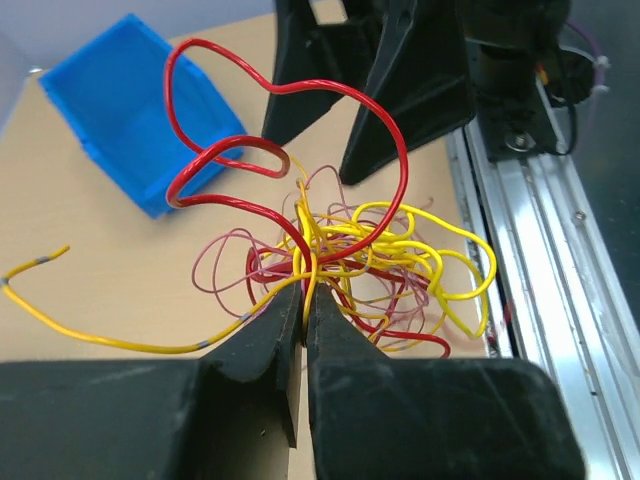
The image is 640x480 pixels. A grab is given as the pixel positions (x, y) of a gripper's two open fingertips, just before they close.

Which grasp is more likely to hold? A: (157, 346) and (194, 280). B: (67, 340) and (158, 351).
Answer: B

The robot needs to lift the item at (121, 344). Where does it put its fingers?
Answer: [[103, 364], [118, 327]]

